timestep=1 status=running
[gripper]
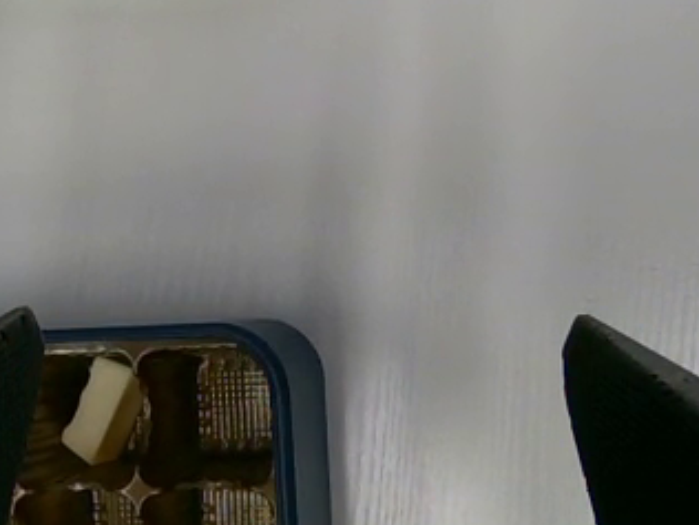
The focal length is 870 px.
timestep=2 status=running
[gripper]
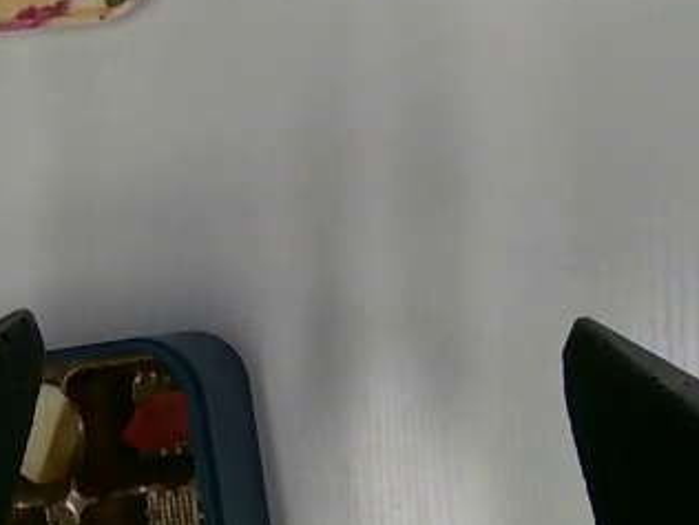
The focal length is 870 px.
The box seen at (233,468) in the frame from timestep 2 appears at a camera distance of 28.9 centimetres.
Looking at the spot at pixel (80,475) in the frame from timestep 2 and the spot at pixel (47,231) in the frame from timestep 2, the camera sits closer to the spot at pixel (80,475) in the frame from timestep 2.
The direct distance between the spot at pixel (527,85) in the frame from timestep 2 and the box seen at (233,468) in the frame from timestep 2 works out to 16.9 centimetres.
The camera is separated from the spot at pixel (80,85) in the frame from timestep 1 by 32.5 centimetres.
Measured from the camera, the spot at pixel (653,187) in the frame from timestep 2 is 30.4 centimetres away.
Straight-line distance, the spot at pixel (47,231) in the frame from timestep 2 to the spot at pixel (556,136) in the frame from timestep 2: 19.9 centimetres.
